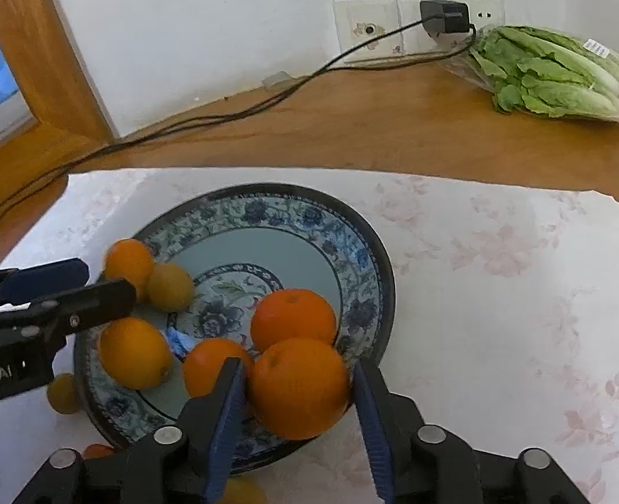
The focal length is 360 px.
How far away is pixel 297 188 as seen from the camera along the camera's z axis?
22.1 cm

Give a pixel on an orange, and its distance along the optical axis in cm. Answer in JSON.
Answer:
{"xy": [298, 387], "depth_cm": 10.3}

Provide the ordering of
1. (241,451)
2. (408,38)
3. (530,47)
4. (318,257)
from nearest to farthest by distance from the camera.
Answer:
(241,451) → (318,257) → (530,47) → (408,38)

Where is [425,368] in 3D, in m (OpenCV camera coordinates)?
(0.052, 0.051, 0.148)

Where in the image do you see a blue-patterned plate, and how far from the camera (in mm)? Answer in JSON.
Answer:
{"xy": [360, 255], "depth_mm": 183}

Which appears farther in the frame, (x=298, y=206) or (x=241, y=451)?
(x=298, y=206)

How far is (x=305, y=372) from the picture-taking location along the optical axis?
4.13 inches

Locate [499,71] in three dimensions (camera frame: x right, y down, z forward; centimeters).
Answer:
(20.4, -19.7, 31.6)

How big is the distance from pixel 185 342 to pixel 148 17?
40.4 cm

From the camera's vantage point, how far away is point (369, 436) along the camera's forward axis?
89 millimetres

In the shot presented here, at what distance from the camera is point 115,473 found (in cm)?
6.3

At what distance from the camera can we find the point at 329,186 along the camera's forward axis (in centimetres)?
24.9

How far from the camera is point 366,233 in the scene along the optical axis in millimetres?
185

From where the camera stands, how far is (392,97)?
357 mm

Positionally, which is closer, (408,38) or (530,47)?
(530,47)

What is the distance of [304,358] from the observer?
0.355 ft

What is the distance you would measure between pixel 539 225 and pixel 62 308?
250 millimetres

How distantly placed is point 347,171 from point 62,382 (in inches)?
9.10

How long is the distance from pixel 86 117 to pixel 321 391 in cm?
48.2
